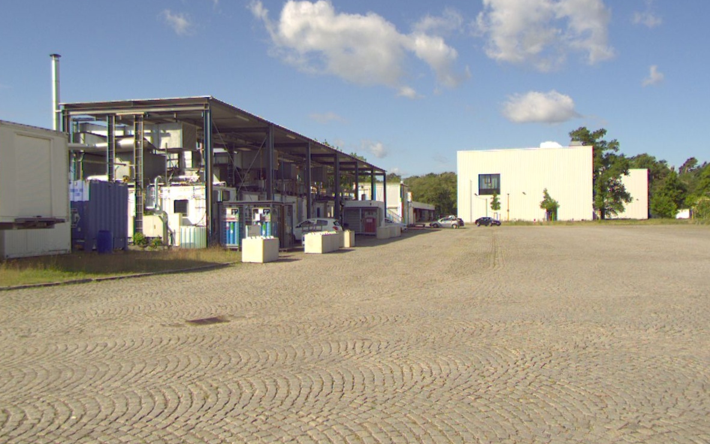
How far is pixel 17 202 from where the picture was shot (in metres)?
14.3

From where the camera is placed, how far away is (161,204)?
91.1 feet

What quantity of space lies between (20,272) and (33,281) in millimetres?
1105

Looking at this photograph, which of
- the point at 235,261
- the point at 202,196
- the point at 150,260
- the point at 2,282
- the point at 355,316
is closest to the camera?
the point at 355,316

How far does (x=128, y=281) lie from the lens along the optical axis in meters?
13.1

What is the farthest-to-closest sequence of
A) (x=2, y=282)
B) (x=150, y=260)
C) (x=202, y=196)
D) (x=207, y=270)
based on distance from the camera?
1. (x=202, y=196)
2. (x=150, y=260)
3. (x=207, y=270)
4. (x=2, y=282)

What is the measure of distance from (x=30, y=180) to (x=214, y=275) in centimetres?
555

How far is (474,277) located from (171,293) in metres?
7.01

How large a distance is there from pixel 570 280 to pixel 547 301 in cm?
330

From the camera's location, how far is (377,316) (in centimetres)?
845

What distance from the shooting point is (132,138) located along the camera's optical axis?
2769cm

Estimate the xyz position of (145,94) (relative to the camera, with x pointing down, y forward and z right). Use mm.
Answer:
(-5877, 27523, -10112)

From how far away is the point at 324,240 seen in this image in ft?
88.2

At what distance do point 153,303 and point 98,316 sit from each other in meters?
1.20

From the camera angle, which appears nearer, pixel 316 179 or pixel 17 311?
pixel 17 311

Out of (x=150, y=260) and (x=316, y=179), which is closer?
(x=150, y=260)

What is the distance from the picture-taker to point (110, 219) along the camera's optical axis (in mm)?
22869

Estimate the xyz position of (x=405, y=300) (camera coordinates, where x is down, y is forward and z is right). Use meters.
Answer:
(1.27, 10.03, 0.82)

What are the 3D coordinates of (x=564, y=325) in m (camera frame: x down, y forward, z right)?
(1.28, 7.93, 2.67)

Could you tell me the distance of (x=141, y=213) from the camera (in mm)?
27430

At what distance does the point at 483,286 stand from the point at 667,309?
12.3 feet

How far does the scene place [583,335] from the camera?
7.32 meters

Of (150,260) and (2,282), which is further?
(150,260)
